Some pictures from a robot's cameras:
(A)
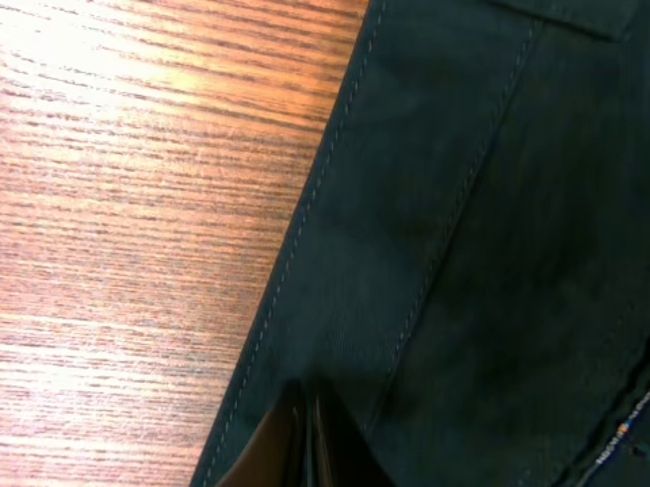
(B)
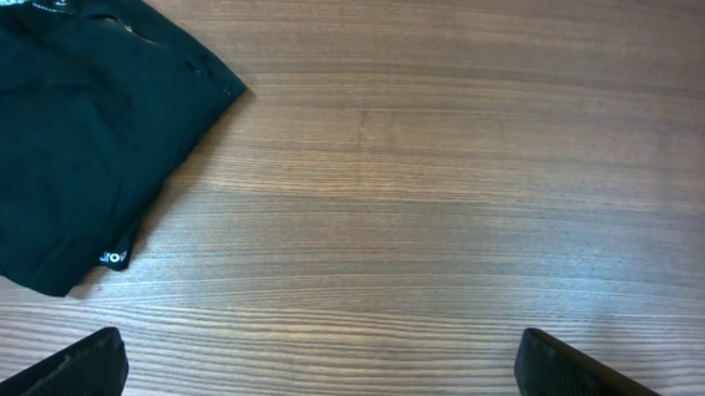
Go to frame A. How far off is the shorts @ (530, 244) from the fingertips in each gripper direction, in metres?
Estimate: 0.056 m right, 0.023 m up and 0.029 m forward.
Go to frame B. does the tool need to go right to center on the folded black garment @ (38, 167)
no
